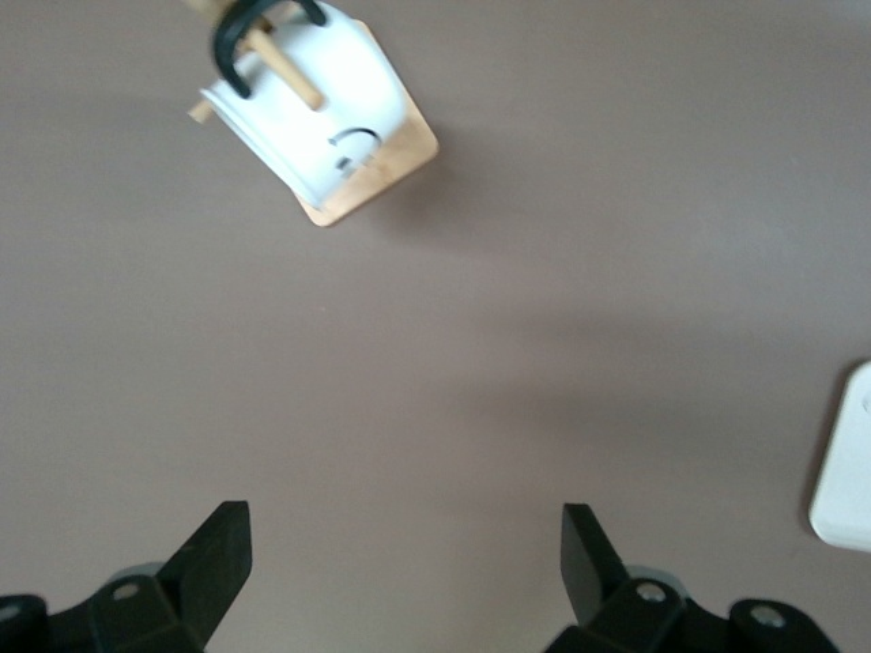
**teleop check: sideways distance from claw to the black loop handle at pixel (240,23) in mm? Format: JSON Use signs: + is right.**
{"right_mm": -88}

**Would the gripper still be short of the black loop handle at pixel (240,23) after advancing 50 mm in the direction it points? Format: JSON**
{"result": true}

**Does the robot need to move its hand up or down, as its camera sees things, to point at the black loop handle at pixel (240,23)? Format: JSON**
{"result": "up"}

